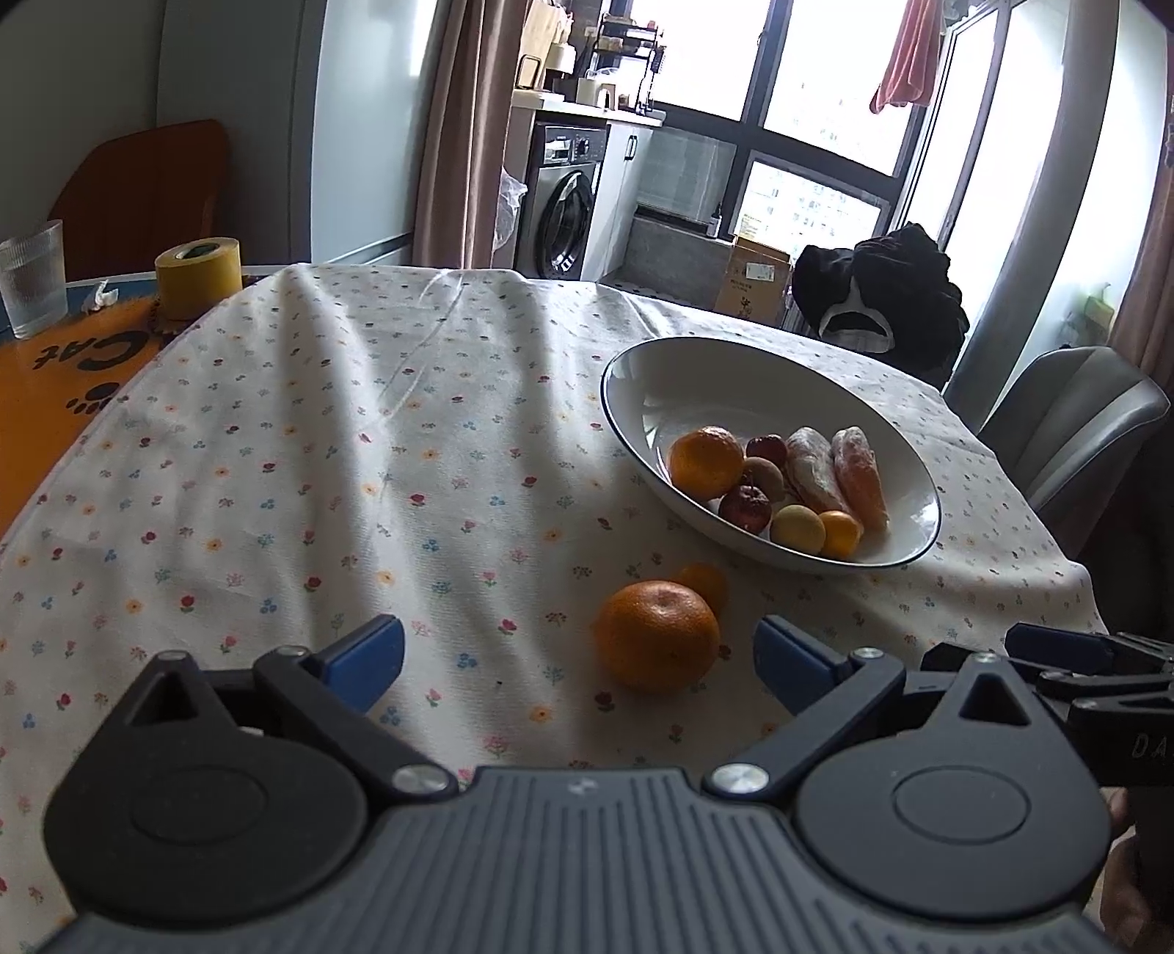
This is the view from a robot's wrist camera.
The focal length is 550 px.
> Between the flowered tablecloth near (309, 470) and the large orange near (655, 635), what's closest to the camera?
large orange
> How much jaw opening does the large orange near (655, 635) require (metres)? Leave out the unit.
0.044
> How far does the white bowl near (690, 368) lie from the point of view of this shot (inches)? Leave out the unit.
13.5
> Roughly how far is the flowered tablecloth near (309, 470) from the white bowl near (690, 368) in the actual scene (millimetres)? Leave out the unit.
237
